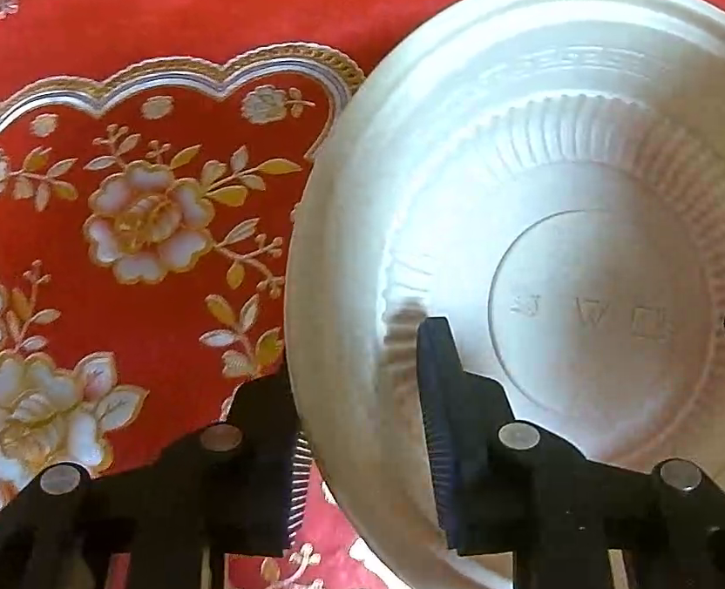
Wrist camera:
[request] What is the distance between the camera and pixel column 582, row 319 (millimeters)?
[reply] Close to 140 mm.
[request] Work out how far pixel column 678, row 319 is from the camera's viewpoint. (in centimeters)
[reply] Roughly 13.9 cm from the viewpoint.
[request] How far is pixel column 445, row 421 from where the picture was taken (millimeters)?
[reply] Estimated at 90 mm.
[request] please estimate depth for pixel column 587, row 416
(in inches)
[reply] I'd estimate 5.4 in.
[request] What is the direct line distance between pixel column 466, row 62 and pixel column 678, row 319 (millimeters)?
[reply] About 98 mm, straight-line.
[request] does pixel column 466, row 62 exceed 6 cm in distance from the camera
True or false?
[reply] true
